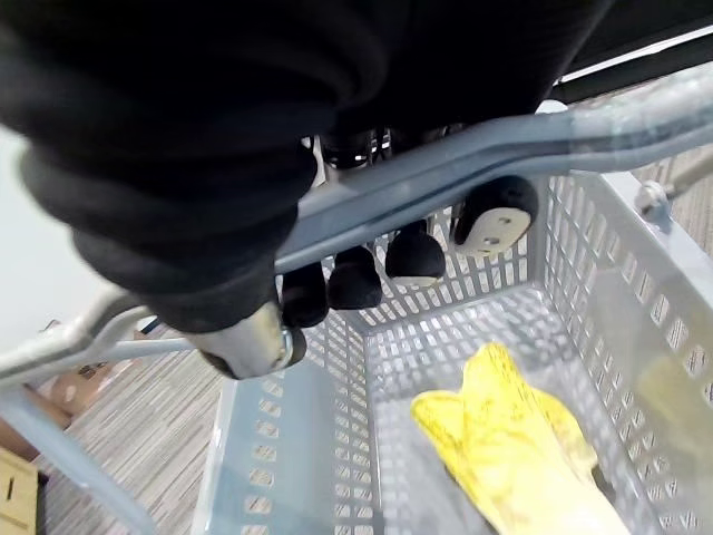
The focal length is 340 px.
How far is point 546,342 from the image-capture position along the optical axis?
1.051ft

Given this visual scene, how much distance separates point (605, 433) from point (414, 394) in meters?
0.159

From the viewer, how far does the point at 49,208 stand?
1.91 inches

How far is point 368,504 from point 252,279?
0.308m

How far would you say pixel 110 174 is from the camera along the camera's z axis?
4.5 cm

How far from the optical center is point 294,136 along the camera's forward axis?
5.1 centimetres

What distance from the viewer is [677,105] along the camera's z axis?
0.215 ft

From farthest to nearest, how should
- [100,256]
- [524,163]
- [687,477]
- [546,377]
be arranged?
1. [546,377]
2. [687,477]
3. [524,163]
4. [100,256]

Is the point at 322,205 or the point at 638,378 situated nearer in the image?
the point at 322,205

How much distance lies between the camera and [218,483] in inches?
7.49

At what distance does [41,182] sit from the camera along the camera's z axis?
46 mm

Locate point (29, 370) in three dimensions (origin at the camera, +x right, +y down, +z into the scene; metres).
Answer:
(-0.100, 0.028, 0.105)

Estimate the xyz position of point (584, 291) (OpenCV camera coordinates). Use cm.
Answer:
(17.5, 0.8, 25.0)

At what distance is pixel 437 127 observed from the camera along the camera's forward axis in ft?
0.261

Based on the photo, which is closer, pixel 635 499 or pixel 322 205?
pixel 322 205

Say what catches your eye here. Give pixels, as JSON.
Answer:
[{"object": "yellow leafy cabbage", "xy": [506, 447]}]

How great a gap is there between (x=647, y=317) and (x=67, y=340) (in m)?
0.246

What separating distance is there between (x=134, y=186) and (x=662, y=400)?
0.245 m
